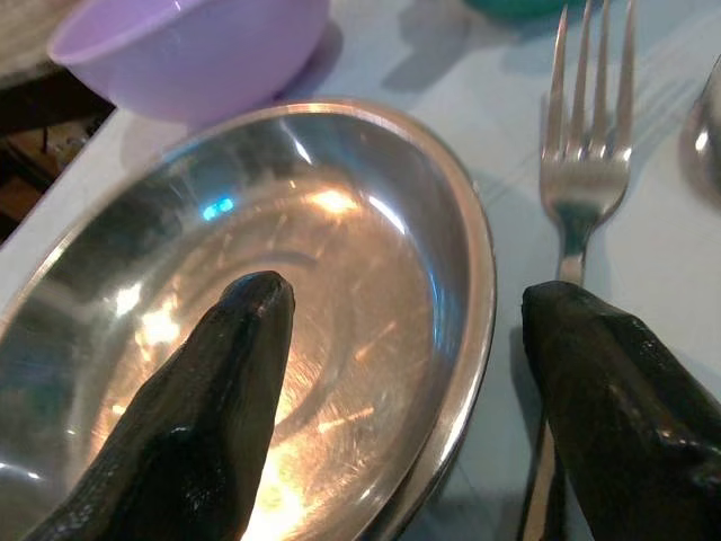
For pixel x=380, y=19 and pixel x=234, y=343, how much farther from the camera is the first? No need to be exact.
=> 156 mm
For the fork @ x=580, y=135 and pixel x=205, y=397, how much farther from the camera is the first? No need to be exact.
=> 71 mm
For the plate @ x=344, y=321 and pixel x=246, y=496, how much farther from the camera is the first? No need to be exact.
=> 65 mm
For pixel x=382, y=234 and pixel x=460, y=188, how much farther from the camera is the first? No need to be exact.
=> 37 mm
